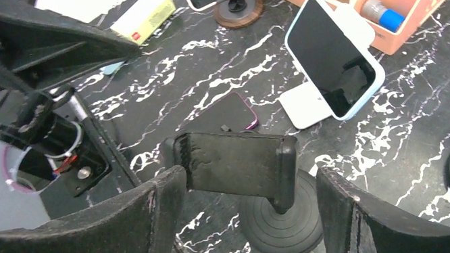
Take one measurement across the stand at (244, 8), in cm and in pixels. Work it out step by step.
True size ≈ 9.1 cm
Edge pixels: (218, 22), (262, 0)
Size in pixels = √((262 − 218)² + (22 − 0)²) = 49 px
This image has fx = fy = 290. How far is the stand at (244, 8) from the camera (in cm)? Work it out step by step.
Depth = focal length × true size ÷ size in pixels = 290 × 9.1 ÷ 49 = 53.9 cm
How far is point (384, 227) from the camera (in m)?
0.070
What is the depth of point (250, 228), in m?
0.353
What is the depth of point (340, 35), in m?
0.322
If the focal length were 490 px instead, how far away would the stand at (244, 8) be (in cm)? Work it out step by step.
Depth = focal length × true size ÷ size in pixels = 490 × 9.1 ÷ 49 = 91.0 cm
